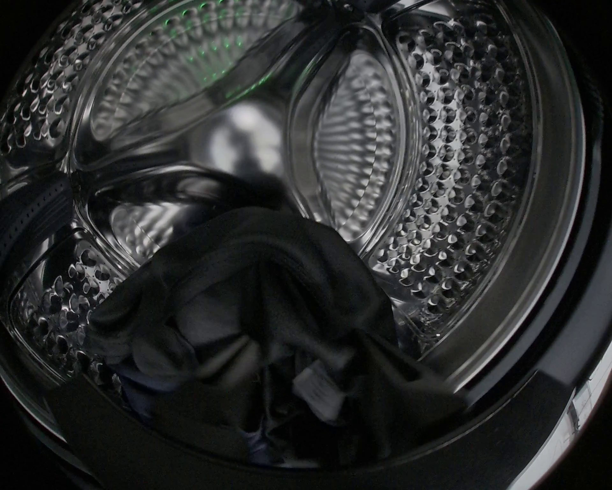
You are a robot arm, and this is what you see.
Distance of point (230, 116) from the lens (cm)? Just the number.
12.0
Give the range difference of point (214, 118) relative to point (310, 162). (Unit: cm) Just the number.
-4.9
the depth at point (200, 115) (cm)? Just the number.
11.0
